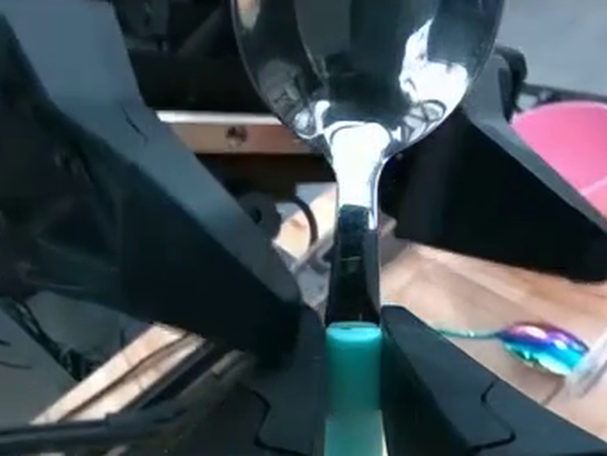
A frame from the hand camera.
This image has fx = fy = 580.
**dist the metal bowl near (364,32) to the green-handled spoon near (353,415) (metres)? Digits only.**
0.072

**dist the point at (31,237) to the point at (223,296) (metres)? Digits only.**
0.055

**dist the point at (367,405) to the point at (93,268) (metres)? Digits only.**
0.052

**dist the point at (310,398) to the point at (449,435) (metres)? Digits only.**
0.017

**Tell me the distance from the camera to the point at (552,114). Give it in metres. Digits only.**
0.579

